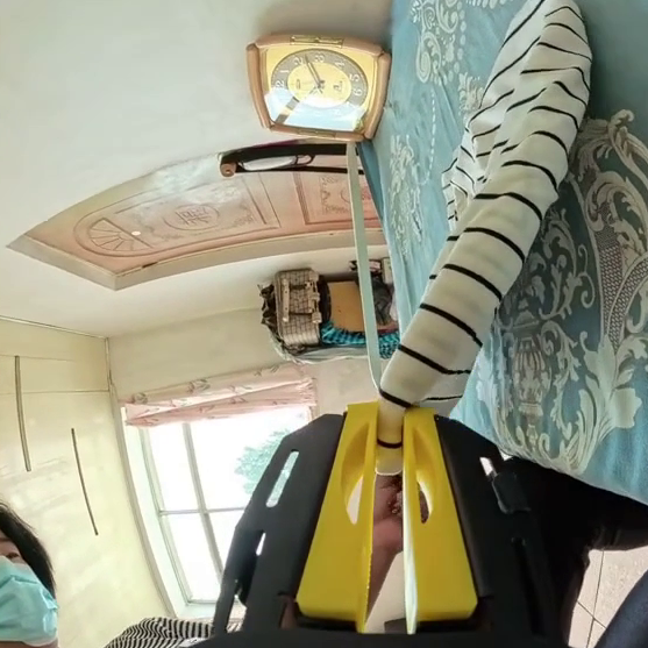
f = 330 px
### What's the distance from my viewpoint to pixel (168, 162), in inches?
That's 44.8 in.

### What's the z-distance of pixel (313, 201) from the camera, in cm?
171.3 cm.

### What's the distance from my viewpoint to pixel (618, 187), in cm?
Roughly 14.5 cm.

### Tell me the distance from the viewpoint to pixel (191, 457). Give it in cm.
Roughly 322.6 cm.

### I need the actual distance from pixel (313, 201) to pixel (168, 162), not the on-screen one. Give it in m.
About 0.778 m apart.

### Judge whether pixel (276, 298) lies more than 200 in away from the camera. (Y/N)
N

